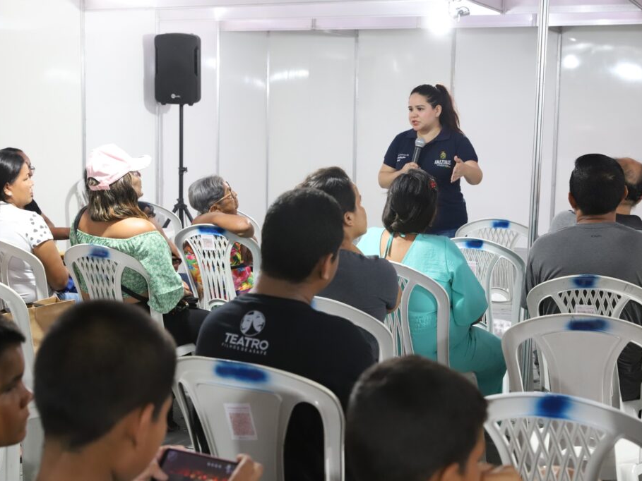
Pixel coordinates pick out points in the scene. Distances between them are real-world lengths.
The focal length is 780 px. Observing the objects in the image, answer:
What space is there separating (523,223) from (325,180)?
5.78 metres

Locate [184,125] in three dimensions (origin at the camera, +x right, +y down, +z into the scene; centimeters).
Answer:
(-137, -116, 787)

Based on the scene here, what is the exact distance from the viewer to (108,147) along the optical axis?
343 centimetres

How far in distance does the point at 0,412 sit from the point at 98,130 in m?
5.50

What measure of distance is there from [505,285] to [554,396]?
9.99 ft

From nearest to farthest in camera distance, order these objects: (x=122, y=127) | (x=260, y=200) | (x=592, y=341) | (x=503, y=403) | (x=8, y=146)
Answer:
(x=503, y=403), (x=592, y=341), (x=8, y=146), (x=122, y=127), (x=260, y=200)

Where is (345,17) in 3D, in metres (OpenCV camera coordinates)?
(0.23, -2.16, 7.56)

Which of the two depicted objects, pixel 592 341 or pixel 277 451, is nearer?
pixel 277 451

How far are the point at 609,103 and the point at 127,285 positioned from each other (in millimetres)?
5873

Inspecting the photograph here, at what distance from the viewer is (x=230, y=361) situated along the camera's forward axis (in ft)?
5.43

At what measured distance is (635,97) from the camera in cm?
756

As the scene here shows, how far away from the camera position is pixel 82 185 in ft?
21.6

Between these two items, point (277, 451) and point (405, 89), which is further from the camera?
point (405, 89)

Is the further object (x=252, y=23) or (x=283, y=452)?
(x=252, y=23)

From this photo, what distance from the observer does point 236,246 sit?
13.6 ft

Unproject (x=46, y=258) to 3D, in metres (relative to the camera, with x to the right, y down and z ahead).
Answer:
(-1.23, 0.08, 3.54)

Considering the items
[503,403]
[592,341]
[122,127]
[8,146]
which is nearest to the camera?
[503,403]

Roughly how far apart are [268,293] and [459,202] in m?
3.32

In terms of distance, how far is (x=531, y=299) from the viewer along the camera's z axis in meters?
2.76

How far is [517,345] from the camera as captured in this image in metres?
2.24

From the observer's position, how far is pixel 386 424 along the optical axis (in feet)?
4.00

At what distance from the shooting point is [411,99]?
16.2 ft

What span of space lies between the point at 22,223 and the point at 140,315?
238 cm
